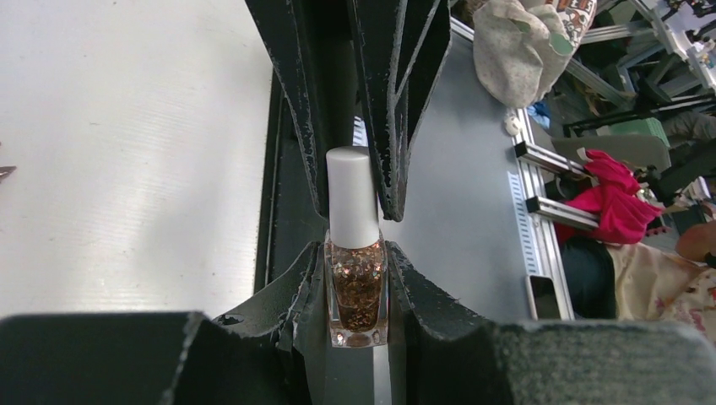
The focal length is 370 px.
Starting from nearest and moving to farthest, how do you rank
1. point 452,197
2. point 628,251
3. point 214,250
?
1. point 214,250
2. point 452,197
3. point 628,251

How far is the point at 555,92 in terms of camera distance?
3.043 metres

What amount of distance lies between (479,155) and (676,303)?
1.814 ft

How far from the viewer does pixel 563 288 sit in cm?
68.9

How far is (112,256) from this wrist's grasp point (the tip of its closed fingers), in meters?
0.281

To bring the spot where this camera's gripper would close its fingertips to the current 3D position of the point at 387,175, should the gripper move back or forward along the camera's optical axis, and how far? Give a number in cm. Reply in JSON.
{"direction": "back", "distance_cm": 3.6}

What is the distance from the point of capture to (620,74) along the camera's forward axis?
331.8 cm

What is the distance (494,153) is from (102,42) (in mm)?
639

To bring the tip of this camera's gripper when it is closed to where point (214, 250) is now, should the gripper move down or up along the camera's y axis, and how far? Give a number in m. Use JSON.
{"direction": "down", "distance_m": 0.026}

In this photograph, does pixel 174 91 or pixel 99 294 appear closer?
pixel 99 294

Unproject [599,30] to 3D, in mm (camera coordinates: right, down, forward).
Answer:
(1808, -1341, 2766)

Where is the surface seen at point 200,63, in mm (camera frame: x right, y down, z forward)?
(-193, -170, 434)

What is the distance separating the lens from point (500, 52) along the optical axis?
0.737 metres

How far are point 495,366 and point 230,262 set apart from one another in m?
0.373

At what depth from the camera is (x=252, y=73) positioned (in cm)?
47.1

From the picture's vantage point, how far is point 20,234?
11.55 inches

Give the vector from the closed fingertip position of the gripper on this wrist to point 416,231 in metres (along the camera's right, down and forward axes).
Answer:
(0.081, 0.019, 0.390)

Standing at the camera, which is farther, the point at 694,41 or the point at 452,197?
the point at 694,41

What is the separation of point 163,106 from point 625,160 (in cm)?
180.1

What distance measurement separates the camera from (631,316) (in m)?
0.832

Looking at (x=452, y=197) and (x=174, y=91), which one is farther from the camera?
(x=452, y=197)

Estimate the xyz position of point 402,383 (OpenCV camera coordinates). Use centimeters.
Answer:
(0.9, 4.2, 8.7)

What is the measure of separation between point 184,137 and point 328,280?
34.2 cm

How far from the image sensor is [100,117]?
354 millimetres

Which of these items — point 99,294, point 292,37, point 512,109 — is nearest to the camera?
point 292,37

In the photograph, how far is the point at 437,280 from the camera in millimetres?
530
